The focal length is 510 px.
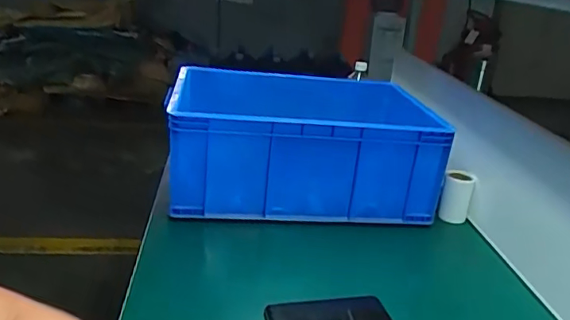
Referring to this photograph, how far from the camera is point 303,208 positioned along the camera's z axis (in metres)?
0.882

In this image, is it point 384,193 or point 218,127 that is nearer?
point 218,127

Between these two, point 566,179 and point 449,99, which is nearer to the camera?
point 566,179

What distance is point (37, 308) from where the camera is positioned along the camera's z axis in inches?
14.28

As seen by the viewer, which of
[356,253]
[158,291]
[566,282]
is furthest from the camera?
[566,282]

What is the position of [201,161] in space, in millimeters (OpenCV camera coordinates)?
(-133, 2, 826)

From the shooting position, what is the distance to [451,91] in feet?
3.918

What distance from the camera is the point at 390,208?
897 mm

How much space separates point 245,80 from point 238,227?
1.263 ft

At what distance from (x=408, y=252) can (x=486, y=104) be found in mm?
407

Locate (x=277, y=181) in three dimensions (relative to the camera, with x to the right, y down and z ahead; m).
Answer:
(-0.013, 0.035, 0.858)

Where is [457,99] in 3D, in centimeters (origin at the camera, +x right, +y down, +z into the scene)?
(39.7, -14.0, 117.0)

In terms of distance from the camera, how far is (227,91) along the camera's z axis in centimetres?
115.0

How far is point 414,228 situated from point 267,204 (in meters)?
0.263

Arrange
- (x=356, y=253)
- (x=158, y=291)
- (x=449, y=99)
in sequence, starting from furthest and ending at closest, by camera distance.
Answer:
(x=449, y=99) > (x=356, y=253) > (x=158, y=291)

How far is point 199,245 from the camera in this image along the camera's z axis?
819 mm

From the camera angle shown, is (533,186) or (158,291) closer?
(158,291)

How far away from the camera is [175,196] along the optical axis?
2.794ft

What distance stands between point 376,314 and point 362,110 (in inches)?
20.37

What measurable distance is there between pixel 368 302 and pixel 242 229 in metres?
0.261

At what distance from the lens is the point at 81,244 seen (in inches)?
83.61

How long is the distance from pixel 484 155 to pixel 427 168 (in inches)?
8.29

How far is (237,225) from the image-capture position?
86.0 centimetres
